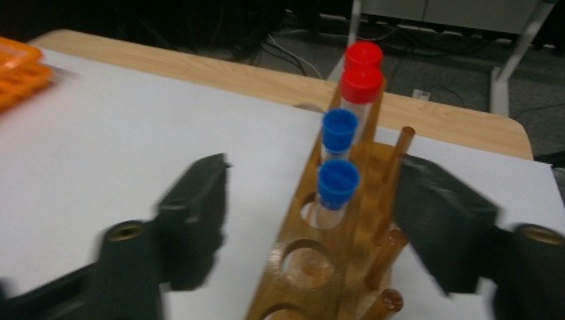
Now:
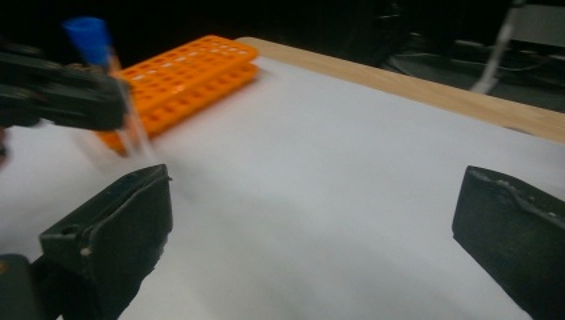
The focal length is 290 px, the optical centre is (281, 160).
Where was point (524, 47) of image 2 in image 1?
[376, 19]
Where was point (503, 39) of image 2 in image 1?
[355, 13]
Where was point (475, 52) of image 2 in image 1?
[343, 25]
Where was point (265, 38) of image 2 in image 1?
[128, 24]
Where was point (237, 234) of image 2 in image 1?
out of view
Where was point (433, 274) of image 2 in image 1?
hidden
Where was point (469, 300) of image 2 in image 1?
[217, 286]
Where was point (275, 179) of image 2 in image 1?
[48, 201]
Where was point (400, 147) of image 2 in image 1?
[192, 141]
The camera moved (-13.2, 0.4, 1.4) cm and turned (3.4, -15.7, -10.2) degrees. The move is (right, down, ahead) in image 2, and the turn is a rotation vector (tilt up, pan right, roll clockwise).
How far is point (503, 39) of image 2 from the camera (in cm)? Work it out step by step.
Same point in image 1: (355, 13)
Lens distortion: small
Corrected for the turn = (355, 13) rotated by (-3.4, 15.7, 10.2) degrees = (472, 41)
Disparity in x = 472 − 503 = -31 px
Pixels from centre = 472 − 281 = 191 px
Depth = (focal length × move right − pixels from centre × move ahead) / disparity = (290 × (-13.2) − 191 × 1.4) / (-31) = (-3828 − 267.4) / (-31) = -4095.4 / (-31) = 132.1 cm
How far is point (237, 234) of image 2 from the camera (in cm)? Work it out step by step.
Same point in image 1: out of view, so can't triangulate
Estimated depth ≈ 25.0 cm
